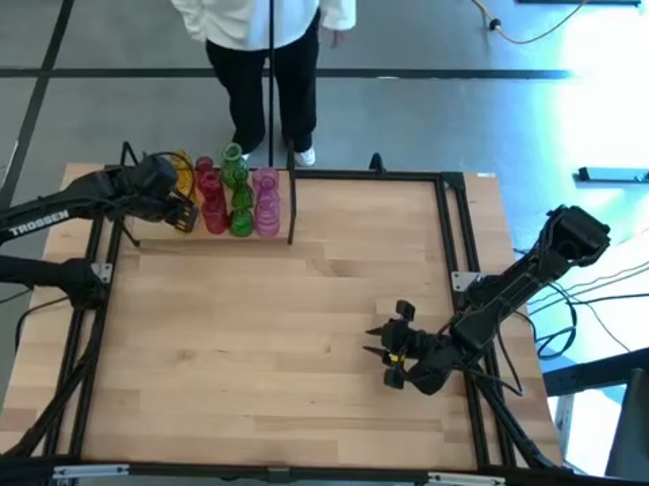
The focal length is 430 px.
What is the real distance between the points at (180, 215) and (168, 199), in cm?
4.3
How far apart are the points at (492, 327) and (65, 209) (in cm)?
76.1
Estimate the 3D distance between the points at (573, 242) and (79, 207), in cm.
82.6
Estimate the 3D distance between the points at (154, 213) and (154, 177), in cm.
11.5
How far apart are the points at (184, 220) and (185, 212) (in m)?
0.02
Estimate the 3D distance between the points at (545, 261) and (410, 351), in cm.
30.0
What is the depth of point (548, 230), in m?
0.71
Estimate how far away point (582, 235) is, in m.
0.69
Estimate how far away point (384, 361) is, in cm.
89.6
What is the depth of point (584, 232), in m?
0.69
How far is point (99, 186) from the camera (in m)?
0.74
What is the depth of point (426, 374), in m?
0.77
